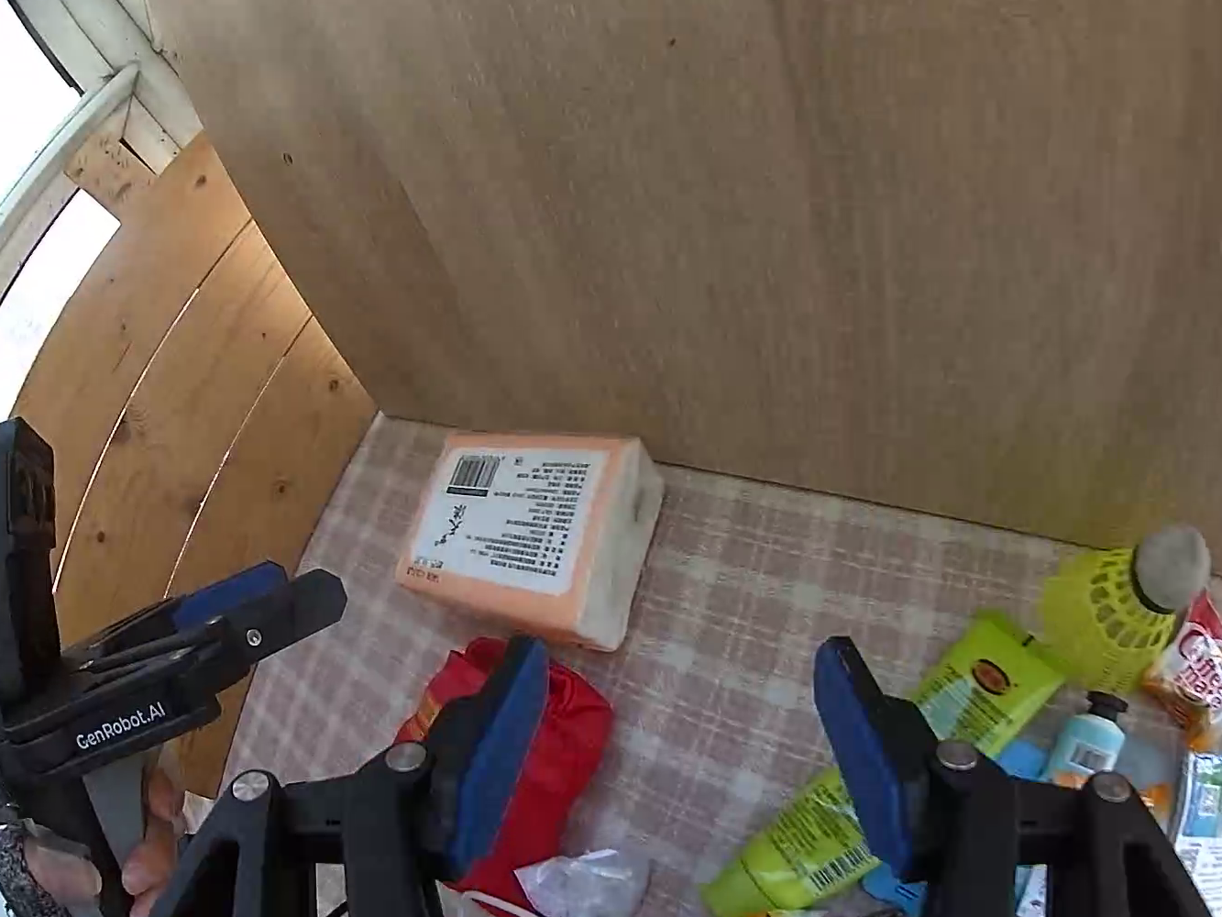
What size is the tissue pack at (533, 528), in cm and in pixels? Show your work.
Actual size ≈ 8.3 cm
Edges: (505, 619), (564, 434)
Size in pixels = √((564 - 505)² + (619 - 434)²) = 194 px
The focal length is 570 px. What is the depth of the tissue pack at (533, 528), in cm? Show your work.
Distance = focal length × actual size / size in pixels = 570 × 8.3 / 194 = 24.4 cm
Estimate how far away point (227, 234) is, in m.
0.258
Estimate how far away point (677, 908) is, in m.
0.184
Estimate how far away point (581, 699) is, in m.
0.217
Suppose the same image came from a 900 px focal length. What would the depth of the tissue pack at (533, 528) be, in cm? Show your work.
Distance = focal length × actual size / size in pixels = 900 × 8.3 / 194 = 38.5 cm
